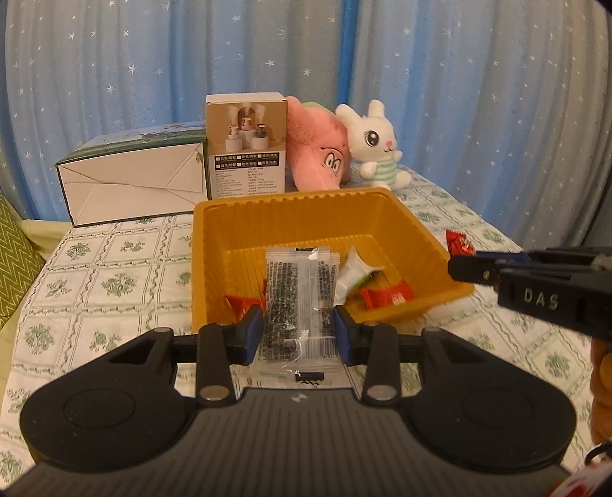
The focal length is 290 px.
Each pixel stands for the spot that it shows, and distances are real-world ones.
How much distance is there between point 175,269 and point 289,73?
0.541m

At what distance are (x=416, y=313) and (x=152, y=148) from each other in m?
0.431

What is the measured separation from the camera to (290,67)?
0.606 metres

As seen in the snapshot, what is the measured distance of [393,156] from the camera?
0.517 metres

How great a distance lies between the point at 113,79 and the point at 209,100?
47.1 centimetres

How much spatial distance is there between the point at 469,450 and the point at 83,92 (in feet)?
3.344

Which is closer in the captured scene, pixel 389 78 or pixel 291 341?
pixel 291 341

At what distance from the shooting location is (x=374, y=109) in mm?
516

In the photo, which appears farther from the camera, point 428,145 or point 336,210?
point 428,145

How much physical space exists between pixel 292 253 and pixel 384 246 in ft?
0.818

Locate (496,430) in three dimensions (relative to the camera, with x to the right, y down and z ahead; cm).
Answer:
(4.1, 4.0, 3.9)

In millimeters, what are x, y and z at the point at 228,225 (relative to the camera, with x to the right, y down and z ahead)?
(-89, -21, 356)

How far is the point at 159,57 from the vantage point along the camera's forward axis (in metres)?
0.582

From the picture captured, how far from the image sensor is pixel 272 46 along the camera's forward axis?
59.2 cm

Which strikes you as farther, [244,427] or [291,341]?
[291,341]

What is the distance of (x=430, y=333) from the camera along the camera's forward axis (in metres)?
0.089

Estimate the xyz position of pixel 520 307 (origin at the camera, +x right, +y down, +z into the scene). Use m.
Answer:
(0.106, 0.031, 0.103)

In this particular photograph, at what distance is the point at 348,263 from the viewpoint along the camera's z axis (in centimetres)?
33.4

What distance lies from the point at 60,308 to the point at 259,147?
1.278 ft

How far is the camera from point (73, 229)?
39.9 centimetres

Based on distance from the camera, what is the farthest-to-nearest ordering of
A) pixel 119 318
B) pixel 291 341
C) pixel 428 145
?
pixel 428 145, pixel 119 318, pixel 291 341

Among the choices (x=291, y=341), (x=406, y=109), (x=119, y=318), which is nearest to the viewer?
(x=291, y=341)

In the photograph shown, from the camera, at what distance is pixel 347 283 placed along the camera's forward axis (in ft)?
1.009
